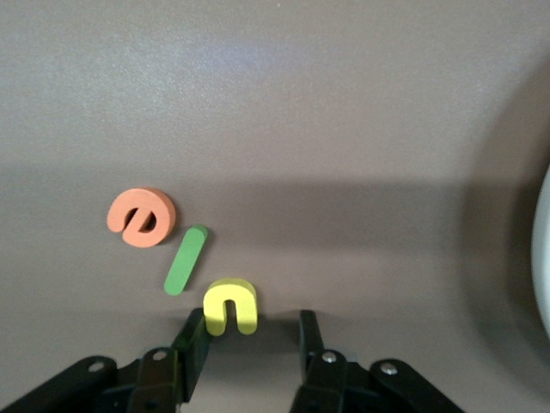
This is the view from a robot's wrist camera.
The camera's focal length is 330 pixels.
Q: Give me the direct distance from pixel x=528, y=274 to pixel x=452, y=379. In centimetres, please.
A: 6.1
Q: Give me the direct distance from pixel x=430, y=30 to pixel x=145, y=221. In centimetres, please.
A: 14.1
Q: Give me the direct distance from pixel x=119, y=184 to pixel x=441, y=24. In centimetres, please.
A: 15.0
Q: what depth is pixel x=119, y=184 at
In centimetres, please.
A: 14.5
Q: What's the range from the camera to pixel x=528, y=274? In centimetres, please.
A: 14.8
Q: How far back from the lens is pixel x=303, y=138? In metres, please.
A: 0.141
